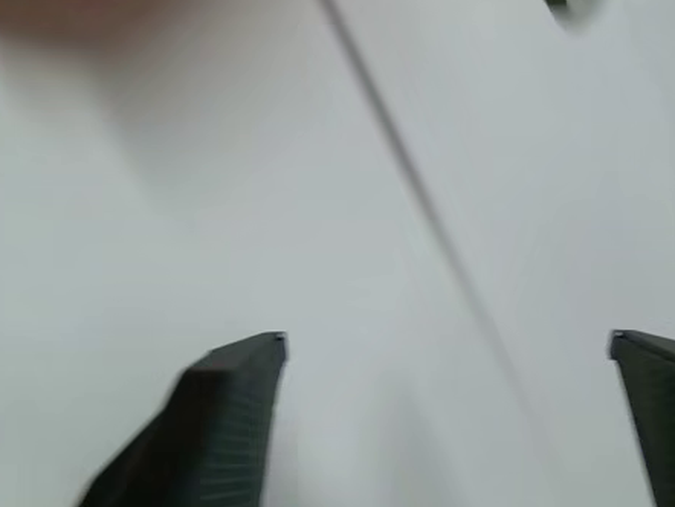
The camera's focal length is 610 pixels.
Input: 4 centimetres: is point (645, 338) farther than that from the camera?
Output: yep
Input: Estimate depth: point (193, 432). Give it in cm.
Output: 6.7 centimetres
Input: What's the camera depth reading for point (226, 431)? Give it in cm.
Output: 7.0 centimetres
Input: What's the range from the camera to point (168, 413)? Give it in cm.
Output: 7.0 centimetres
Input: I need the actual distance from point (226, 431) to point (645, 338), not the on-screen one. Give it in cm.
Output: 6.5 centimetres
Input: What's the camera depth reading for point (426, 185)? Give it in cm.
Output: 22.4 centimetres
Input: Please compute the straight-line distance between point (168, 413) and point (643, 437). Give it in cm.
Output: 6.9 centimetres
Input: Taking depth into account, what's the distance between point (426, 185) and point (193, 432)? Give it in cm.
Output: 17.1 centimetres
